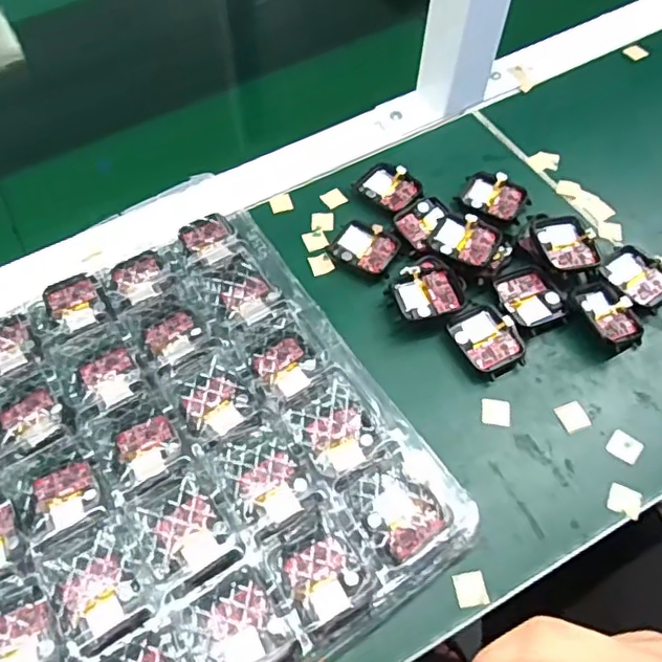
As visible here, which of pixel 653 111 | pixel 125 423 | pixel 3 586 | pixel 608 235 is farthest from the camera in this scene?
pixel 653 111

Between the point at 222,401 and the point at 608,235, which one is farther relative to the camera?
the point at 608,235

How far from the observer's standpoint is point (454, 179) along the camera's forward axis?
0.46 metres

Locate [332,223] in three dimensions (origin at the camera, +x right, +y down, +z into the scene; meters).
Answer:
(0.000, -0.078, 0.440)

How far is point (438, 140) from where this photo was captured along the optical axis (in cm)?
47.4

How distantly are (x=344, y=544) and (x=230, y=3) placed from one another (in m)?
0.75

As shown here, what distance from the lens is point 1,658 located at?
0.29 m

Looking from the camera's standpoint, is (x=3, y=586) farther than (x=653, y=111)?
No

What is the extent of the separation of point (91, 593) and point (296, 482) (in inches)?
4.64

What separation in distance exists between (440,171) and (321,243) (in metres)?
0.11

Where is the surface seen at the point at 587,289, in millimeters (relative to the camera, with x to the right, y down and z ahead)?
(166, -27, 414)

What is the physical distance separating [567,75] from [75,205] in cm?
91.3

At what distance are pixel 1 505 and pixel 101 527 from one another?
59 millimetres

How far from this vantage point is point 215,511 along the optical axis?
0.32 m

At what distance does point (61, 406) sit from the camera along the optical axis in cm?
35.0

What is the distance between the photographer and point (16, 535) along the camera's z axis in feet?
1.03

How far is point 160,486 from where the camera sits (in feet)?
1.08

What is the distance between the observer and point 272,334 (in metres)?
0.37

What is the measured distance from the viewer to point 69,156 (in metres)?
1.09

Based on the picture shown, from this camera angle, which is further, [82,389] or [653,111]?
[653,111]

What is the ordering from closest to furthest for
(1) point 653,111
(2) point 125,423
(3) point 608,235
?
(2) point 125,423, (3) point 608,235, (1) point 653,111

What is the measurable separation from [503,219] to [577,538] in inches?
8.36

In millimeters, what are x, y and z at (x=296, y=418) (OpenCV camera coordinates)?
(-20, 50, 348)
